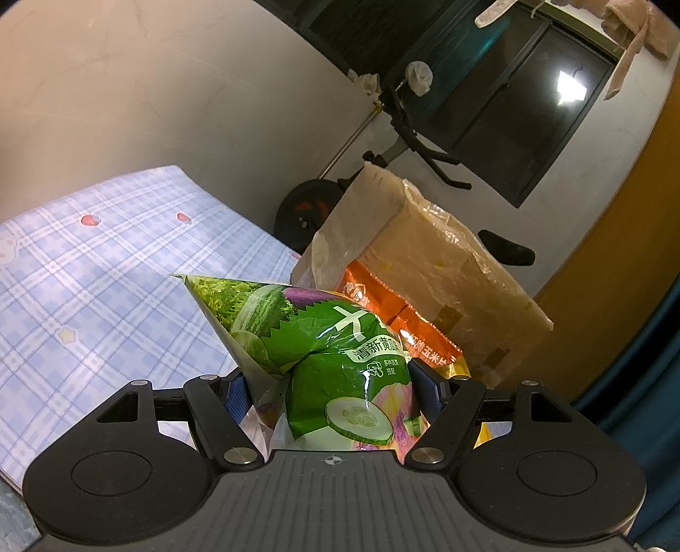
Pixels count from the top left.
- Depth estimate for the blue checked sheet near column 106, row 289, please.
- Somewhere near 9.7 in.
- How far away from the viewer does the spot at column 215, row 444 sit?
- It's roughly 2.4 in from the lens.
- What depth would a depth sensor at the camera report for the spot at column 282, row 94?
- About 45.8 in from the camera.
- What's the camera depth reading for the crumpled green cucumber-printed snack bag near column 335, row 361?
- That's 4.1 in.
